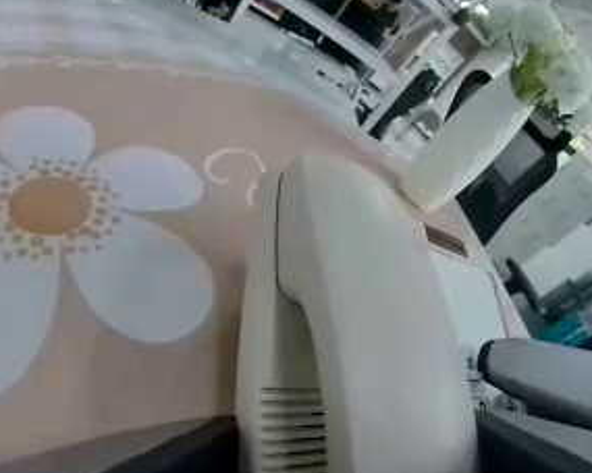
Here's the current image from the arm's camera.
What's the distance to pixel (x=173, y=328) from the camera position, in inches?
About 5.3 in.
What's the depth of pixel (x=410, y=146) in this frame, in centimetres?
About 469.8 cm.
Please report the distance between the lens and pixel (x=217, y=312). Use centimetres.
About 15.1 cm.
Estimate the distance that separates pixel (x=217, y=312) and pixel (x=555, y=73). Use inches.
About 12.7 in.
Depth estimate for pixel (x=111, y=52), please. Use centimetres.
About 25.7 cm.
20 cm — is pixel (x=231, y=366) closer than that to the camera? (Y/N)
Y.
